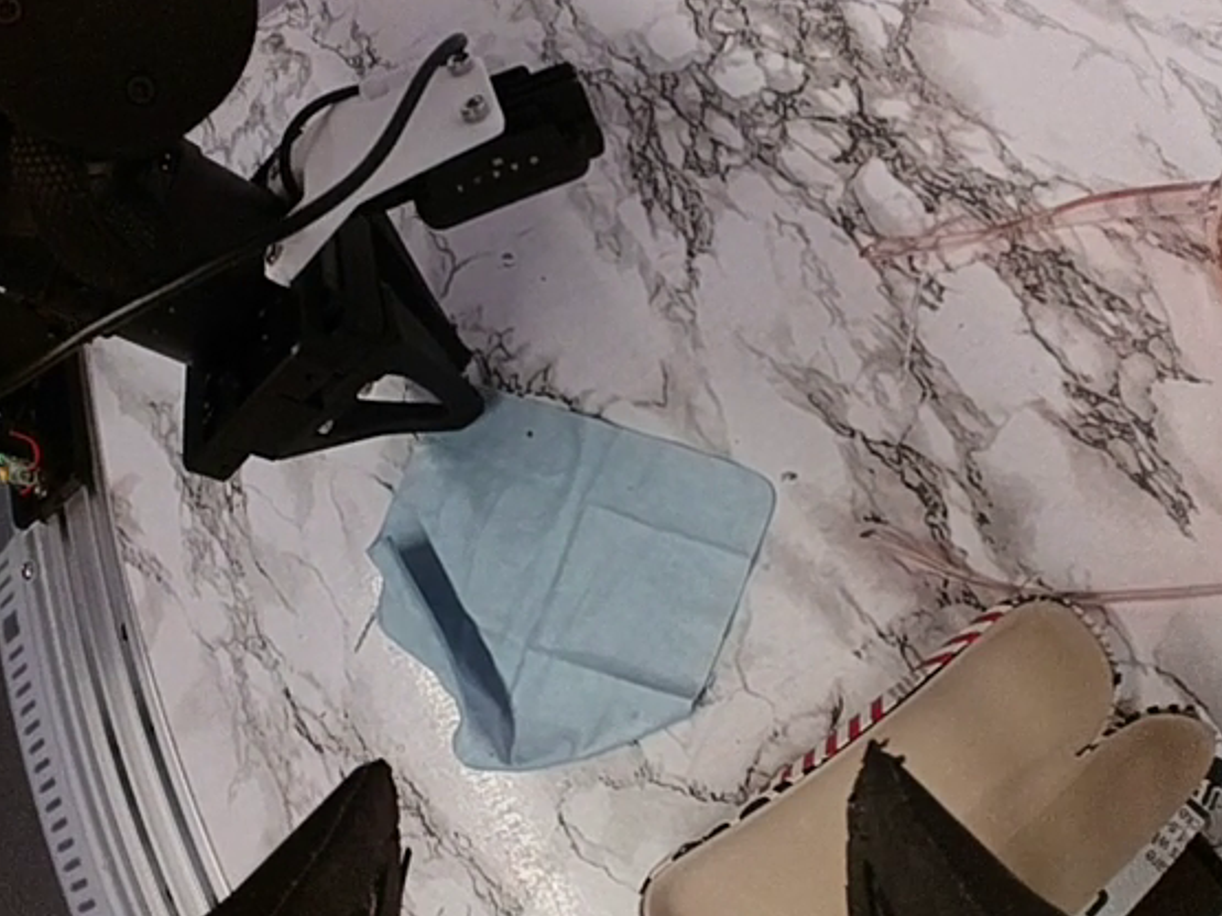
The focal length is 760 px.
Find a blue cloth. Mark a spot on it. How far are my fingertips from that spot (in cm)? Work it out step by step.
Where the fingertips would meet: at (625, 807), depth ≈ 9.4 cm
Blue cloth: at (562, 553), depth ≈ 26.0 cm
Forward = object depth - fingertip depth = 26.0 - 9.4 = 16.6 cm
Right of the fingertips ≈ -2.0 cm
Down from the fingertips ≈ -0.7 cm
Straight-line distance = √(forward² + right² + down²) = √(16.6² + (-2.0)² + (-0.7)²) = 16.7 cm
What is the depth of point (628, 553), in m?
0.254
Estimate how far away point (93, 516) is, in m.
0.327
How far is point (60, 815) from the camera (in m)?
0.277
